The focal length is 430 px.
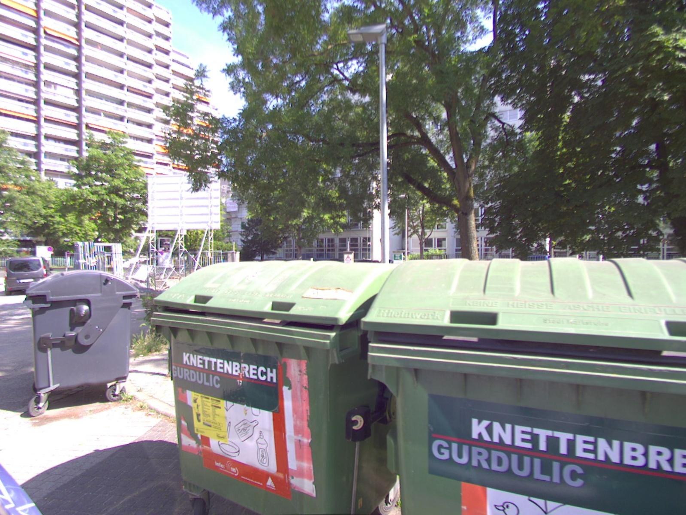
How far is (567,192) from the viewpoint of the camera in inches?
584

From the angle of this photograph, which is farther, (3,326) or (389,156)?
(3,326)

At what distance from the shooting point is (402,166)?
15407mm

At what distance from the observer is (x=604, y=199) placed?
1300cm

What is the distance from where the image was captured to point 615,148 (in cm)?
1407

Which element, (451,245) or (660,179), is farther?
(660,179)

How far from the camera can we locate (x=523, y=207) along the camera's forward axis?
14.6 meters

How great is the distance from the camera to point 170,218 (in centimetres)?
2750

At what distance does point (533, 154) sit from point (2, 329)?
1946 cm

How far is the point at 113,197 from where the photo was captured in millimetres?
30722

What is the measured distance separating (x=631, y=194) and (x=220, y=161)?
1179 cm

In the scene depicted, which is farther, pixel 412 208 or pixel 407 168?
pixel 412 208

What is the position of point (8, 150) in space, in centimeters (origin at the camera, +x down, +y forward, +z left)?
(-884, 3563, 2857)

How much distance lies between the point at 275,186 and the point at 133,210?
26.8m

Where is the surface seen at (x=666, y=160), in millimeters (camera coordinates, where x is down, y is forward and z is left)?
(-3078, 14335, -10583)

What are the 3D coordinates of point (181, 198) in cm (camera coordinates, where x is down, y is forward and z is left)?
(-372, 2731, 1043)

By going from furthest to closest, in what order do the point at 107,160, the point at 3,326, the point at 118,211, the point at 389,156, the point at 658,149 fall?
the point at 118,211 > the point at 107,160 > the point at 658,149 > the point at 3,326 > the point at 389,156

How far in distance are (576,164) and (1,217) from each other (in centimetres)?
4110

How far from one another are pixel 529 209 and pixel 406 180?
5493mm

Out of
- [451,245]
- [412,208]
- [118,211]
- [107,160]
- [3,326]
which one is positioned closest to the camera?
[451,245]

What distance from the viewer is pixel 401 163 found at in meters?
15.2

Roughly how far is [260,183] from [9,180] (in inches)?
1404

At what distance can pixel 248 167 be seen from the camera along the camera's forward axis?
34.5ft
